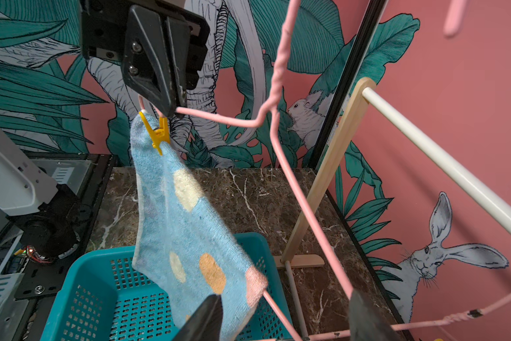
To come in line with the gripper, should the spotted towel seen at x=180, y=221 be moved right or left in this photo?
Right

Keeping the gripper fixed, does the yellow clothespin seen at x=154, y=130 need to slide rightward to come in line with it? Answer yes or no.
Yes

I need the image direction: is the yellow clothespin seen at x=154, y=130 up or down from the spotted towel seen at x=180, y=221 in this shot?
Up

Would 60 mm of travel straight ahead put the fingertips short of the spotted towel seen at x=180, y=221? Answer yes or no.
Yes

